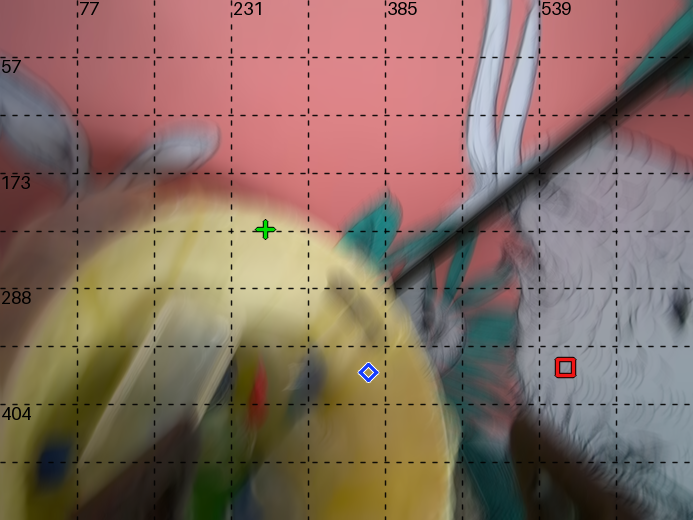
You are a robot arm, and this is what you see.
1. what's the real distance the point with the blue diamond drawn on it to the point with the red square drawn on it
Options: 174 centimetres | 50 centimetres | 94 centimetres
50 centimetres
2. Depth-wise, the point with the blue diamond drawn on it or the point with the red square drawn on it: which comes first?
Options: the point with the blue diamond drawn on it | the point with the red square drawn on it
the point with the blue diamond drawn on it
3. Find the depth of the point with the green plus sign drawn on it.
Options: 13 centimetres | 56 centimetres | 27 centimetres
27 centimetres
